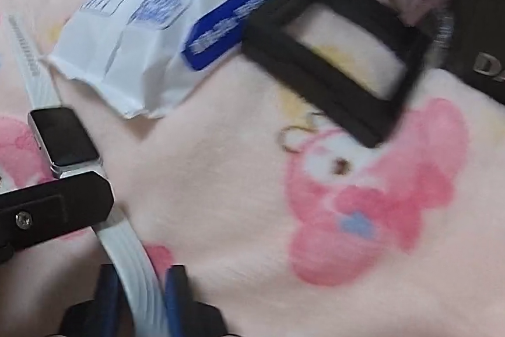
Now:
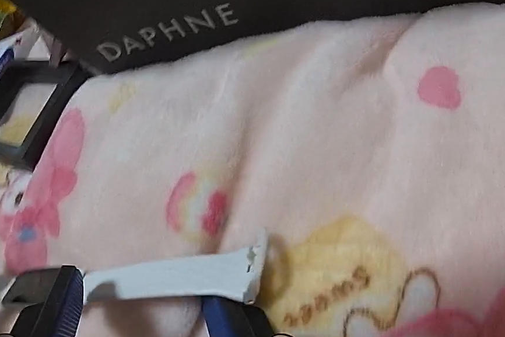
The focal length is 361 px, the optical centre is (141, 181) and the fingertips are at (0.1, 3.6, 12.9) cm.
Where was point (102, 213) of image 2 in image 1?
[484, 258]
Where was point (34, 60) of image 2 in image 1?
out of view
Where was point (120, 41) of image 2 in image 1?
[504, 66]
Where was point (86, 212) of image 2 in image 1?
[459, 245]
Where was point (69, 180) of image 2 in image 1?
[444, 191]
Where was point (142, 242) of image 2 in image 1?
out of view
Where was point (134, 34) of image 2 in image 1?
out of view
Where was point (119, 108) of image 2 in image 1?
[502, 142]
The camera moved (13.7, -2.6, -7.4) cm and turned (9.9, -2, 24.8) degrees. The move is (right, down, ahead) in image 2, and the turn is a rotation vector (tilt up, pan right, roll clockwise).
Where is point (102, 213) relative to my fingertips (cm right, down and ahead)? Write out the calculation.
In image 1: (484, 258)
Lens distortion: too large to triangulate
Depth by eye ~ 14.5 cm
Right of the camera = (x - centre x) * depth / focal length = (102 - 141) * 14.5 / 361 = -1.6 cm
Down from the camera = (y - centre y) * depth / focal length = (213 - 181) * 14.5 / 361 = 1.3 cm
From the fingertips = (right, down, depth) - fingertips = (-1.6, 1.3, 14.5) - (0.1, 3.6, 12.9) = (-1.7, -2.3, 1.6) cm
Between the fingers? no
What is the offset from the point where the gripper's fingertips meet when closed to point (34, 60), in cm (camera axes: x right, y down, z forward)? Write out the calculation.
In image 1: out of view, so can't triangulate
Depth by eye ~ 21.8 cm
Right of the camera ~ -6.9 cm
Down from the camera ~ -7.9 cm
From the fingertips = (right, down, depth) - fingertips = (-6.9, -7.9, 21.8) - (0.1, 3.6, 12.9) = (-7.0, -11.5, 8.9) cm
Between the fingers? no
